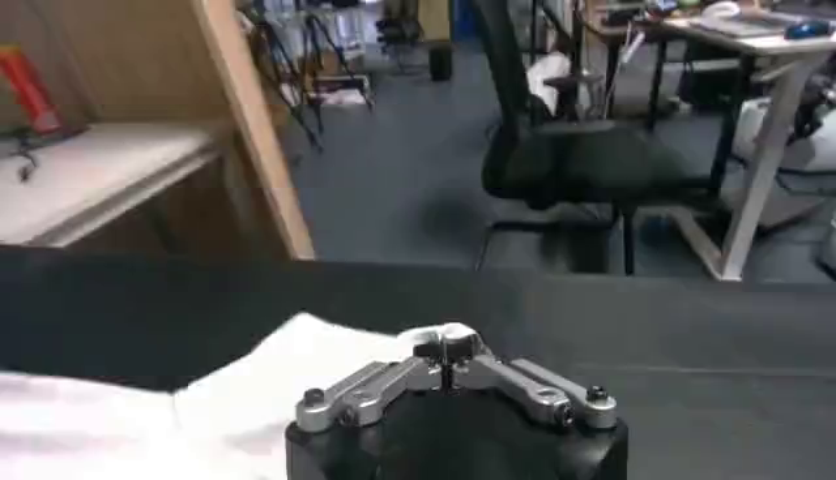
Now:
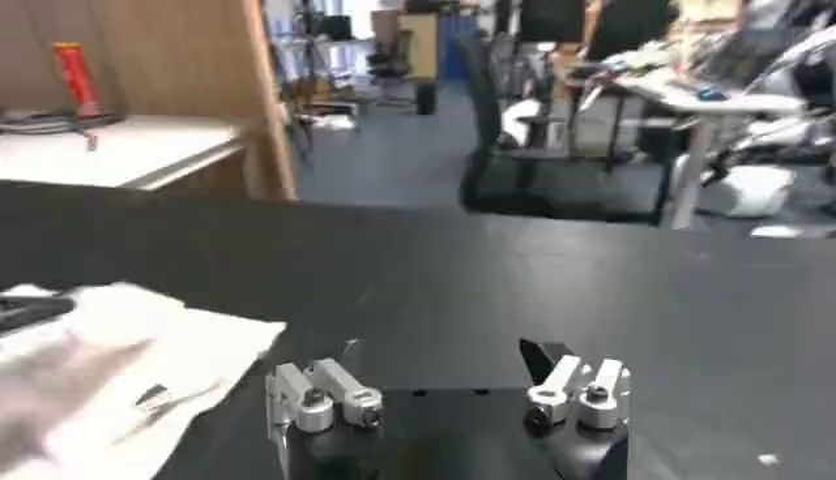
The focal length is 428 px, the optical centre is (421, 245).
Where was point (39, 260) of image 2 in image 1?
out of view
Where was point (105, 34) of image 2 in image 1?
[52, 31]
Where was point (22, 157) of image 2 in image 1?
out of view
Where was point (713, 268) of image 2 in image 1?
out of view
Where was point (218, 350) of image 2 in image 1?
out of view
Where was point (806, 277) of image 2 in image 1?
out of view
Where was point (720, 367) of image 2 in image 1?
out of view
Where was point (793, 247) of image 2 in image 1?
out of view
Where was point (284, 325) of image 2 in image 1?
out of view
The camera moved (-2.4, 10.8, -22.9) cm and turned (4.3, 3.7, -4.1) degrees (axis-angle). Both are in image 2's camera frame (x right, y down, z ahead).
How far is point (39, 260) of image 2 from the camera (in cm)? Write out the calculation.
Same point in image 1: out of view, so can't triangulate
Depth ~ 51.5 cm
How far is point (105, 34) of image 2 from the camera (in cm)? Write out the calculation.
Same point in image 1: (52, 31)
Lens distortion: small
Corrected for the turn = (52, 31) rotated by (-4.3, -3.7, 4.1) degrees = (32, 32)
Shift in x = 32 - 105 = -73 px
Pixels from centre = 32 - 421 = -389 px
Depth = (focal length * move right - pixels from centre * move ahead) / shift = (428 * (-2.4) - (-389) * (-22.9)) / (-73) = (-1027.2 - 8908.1) / (-73) = -9935.3 / (-73) = 136.1 cm
